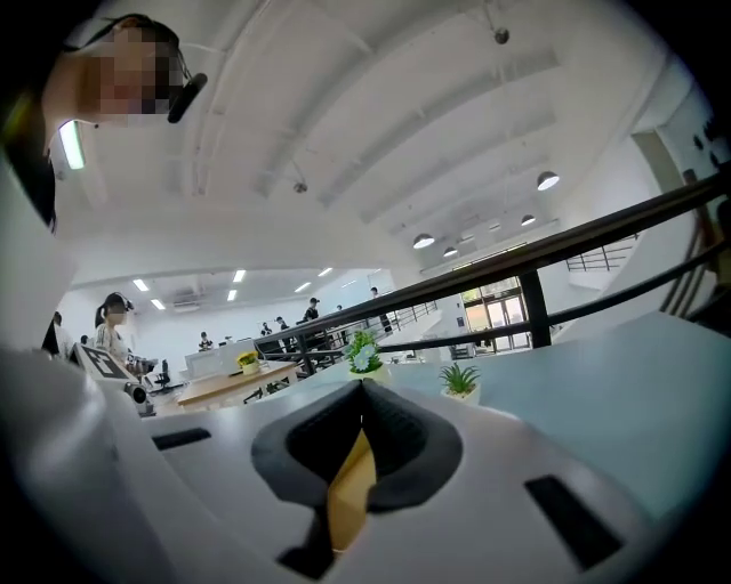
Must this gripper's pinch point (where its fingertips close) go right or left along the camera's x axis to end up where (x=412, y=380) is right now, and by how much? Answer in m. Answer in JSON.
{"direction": "right", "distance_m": 0.140}

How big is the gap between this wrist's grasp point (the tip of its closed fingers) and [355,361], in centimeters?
27.3

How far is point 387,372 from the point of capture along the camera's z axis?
403mm

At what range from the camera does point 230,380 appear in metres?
0.95

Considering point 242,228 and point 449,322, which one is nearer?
point 242,228

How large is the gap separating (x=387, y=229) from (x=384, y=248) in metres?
0.73

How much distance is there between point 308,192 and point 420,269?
4963 mm

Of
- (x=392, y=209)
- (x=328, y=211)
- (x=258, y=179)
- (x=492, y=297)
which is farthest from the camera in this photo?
(x=492, y=297)

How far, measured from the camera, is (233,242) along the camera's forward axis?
2.26 metres

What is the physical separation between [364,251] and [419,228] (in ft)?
7.72

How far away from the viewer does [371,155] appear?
2.76 metres

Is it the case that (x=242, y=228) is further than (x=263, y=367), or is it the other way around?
(x=242, y=228)

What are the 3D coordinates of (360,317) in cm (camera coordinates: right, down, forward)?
(-1.9, 11.3, 83.3)

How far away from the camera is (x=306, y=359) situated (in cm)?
126.3

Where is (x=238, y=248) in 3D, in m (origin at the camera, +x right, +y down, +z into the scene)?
(-1.992, -0.740, 2.306)

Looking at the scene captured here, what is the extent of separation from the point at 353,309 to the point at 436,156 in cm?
411.0

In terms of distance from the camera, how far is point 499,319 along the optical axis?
5.28m

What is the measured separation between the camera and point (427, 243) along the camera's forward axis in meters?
3.95

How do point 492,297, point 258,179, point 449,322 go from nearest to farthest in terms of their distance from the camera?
point 258,179
point 492,297
point 449,322

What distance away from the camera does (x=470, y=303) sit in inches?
239.16

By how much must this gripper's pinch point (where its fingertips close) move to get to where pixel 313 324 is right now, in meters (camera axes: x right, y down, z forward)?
(-0.332, 0.146, 1.004)

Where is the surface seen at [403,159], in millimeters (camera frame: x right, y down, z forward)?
(823, -2835, 2981)

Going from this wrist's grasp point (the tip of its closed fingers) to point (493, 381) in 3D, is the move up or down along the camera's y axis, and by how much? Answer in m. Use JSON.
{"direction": "down", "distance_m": 0.130}

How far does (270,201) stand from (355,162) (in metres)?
1.85

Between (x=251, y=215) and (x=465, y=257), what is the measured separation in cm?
654.0

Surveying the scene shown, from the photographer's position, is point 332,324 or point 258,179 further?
point 258,179

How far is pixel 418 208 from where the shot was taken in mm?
4561
